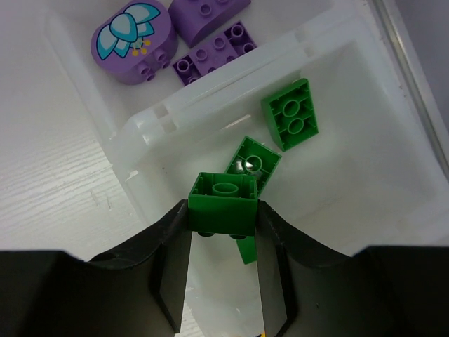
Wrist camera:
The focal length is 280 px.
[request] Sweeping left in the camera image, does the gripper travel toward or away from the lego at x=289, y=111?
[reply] away from
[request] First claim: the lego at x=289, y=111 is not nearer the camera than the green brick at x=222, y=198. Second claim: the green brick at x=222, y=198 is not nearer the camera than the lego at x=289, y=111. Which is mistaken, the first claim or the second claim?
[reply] the second claim
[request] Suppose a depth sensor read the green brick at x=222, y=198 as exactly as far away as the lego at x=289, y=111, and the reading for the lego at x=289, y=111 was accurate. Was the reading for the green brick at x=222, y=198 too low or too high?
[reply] too high
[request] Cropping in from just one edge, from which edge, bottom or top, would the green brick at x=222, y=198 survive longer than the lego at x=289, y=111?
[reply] top
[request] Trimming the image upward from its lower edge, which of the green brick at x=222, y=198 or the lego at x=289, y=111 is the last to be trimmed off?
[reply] the lego
